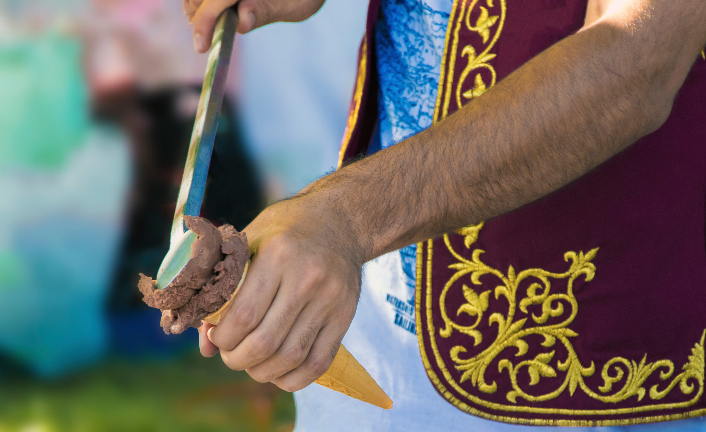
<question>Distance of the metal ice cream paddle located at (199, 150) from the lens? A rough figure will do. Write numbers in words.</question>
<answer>fifty-seven centimetres</answer>
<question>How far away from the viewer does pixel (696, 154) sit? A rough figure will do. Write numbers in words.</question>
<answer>sixty-two centimetres</answer>
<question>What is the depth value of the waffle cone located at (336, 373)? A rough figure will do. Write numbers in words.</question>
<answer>fifty-five centimetres</answer>
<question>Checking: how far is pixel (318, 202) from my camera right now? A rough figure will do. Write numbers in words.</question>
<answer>fifty centimetres</answer>
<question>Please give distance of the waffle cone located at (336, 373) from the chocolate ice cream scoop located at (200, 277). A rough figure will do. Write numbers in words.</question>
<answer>thirteen centimetres</answer>
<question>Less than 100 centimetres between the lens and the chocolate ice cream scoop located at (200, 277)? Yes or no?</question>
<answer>yes</answer>
